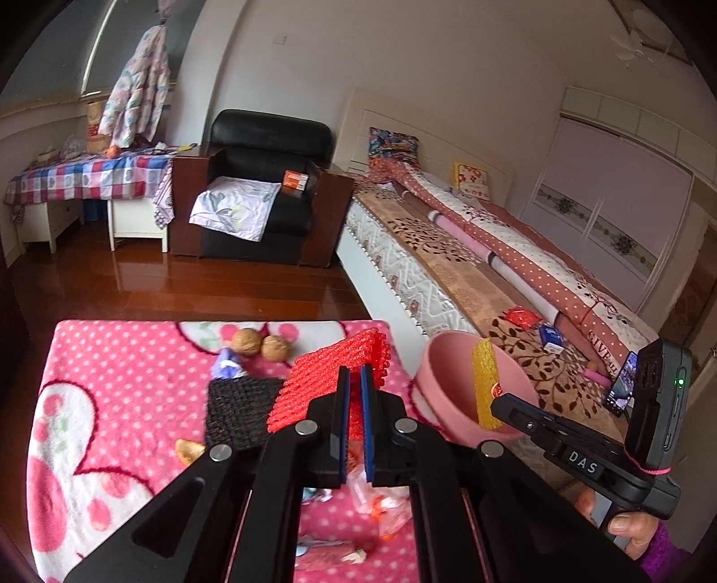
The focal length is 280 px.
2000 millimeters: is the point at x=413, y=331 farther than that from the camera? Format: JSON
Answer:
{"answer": false}
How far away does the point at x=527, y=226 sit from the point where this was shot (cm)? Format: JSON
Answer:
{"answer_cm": 186.3}
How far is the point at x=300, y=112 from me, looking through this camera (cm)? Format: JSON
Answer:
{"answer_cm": 154.5}
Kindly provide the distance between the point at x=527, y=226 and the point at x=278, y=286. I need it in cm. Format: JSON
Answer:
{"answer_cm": 192.5}
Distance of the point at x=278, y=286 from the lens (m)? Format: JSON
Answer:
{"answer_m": 1.320}
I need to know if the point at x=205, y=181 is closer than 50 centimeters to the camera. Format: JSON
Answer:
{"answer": false}
